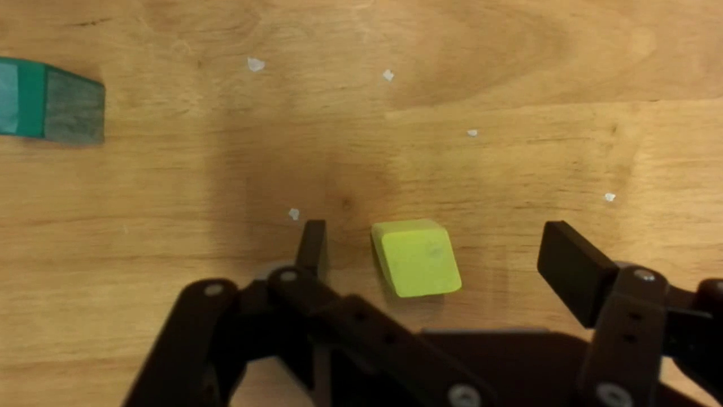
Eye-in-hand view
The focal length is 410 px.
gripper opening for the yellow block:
36 millimetres
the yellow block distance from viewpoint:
196 millimetres
